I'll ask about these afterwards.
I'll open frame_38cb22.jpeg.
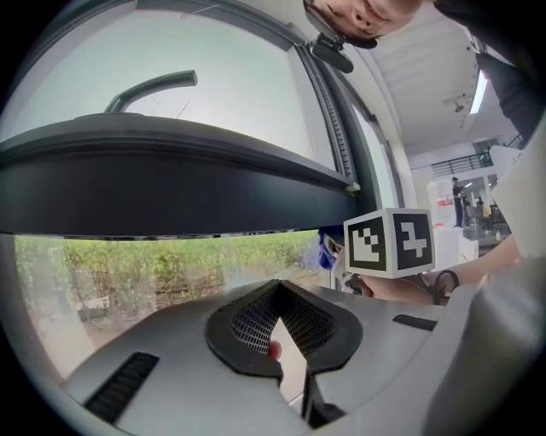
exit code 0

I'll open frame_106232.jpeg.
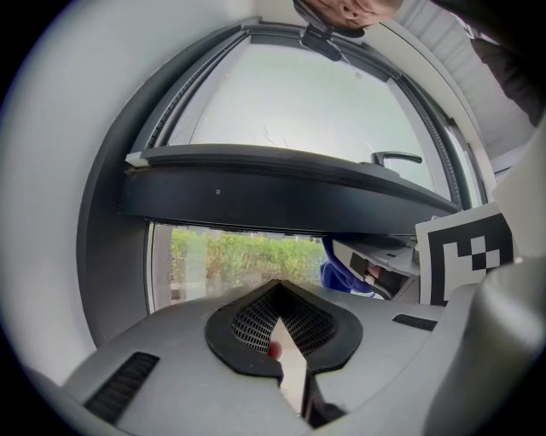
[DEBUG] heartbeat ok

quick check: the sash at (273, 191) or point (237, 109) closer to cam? The sash at (273, 191), I think.
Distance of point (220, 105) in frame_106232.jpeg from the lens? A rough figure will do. I'd estimate 9 in.
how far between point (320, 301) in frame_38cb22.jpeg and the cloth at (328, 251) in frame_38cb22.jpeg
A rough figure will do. Around 7 in.
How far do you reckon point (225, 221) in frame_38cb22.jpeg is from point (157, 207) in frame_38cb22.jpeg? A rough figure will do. roughly 2 in
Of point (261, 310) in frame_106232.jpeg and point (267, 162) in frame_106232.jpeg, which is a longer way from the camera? Point (267, 162) in frame_106232.jpeg is more distant.
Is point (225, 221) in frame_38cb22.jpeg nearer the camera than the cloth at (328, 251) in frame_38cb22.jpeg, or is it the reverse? Point (225, 221) in frame_38cb22.jpeg is nearer.
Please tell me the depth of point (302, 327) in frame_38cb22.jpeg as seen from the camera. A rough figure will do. The camera is 3 in from point (302, 327) in frame_38cb22.jpeg.
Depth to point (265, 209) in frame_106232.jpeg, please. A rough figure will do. Roughly 5 in from the viewpoint.
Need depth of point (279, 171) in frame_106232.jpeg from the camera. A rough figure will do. Around 6 in.
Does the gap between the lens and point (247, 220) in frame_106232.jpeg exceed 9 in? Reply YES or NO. NO.
